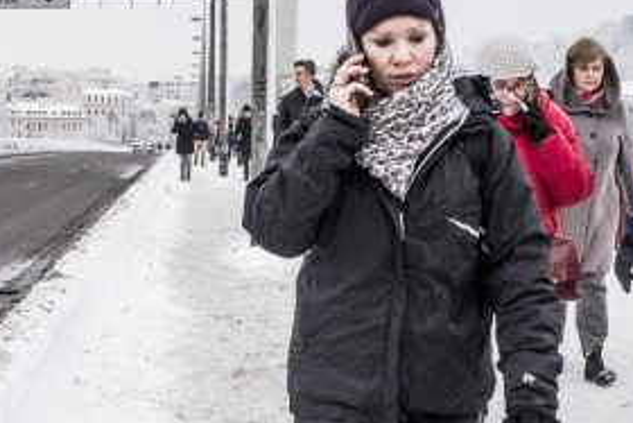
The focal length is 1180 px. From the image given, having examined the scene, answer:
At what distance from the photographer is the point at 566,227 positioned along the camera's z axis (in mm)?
7142

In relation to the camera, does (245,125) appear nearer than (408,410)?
No

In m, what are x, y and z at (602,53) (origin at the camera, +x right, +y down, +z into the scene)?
(1.67, -0.92, 7.02)

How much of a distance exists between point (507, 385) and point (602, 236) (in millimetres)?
4632

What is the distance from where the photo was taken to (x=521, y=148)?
5168 mm

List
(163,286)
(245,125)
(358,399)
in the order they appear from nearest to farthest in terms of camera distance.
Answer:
1. (358,399)
2. (163,286)
3. (245,125)

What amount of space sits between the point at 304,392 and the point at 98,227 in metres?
12.7

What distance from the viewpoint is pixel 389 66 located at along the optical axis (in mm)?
2810

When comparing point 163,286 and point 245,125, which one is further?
point 245,125

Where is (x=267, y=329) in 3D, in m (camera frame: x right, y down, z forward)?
(-0.36, 0.88, 8.75)

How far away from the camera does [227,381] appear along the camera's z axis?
7023 mm

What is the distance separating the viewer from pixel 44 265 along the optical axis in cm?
1217

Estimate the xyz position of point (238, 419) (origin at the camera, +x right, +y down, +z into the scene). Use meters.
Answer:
(-0.41, 1.09, 6.13)

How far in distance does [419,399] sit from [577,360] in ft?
17.9

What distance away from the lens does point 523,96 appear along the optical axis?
4.94 m

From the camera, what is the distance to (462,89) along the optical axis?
2.89 m

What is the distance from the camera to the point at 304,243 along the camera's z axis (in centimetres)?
278

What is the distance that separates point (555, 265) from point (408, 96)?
3.36 meters

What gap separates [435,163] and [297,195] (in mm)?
340

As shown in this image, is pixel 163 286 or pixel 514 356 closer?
pixel 514 356

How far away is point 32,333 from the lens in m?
7.27

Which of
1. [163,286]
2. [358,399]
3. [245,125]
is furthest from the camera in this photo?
[245,125]

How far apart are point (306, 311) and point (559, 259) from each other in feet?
10.9
